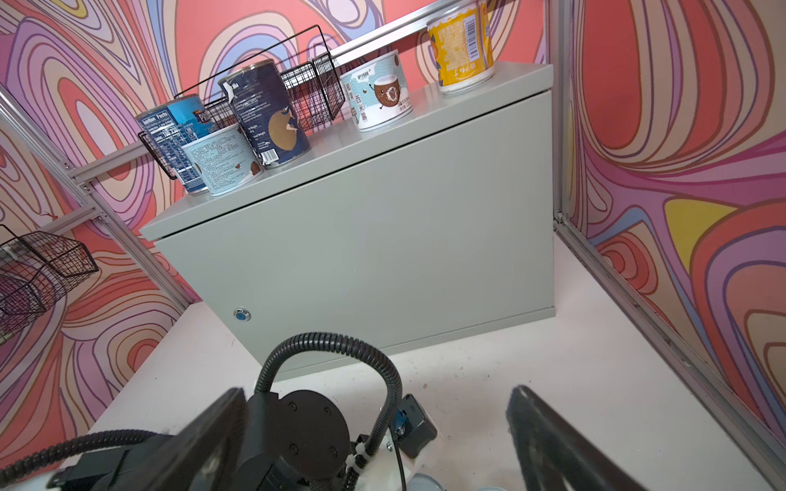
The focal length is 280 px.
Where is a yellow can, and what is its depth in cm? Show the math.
Position in the image: (459, 34)
Edges: (433, 51), (490, 40)
Size in pixels = sqrt((490 - 433)^2 + (51 - 40)^2) = 58 px
Real size ≈ 6.2 cm
Depth = focal length * real size / size in pixels = 280 * 6.2 / 58 = 29.9 cm
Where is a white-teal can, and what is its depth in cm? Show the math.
Position in the image: (222, 157)
Edges: (198, 172), (249, 145)
Size in pixels = sqrt((249 - 198)^2 + (172 - 145)^2) = 58 px
Real size ≈ 6.9 cm
Depth = focal length * real size / size in pixels = 280 * 6.9 / 58 = 33.3 cm
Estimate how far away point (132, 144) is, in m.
0.69
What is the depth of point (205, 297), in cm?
44.0
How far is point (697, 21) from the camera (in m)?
0.28
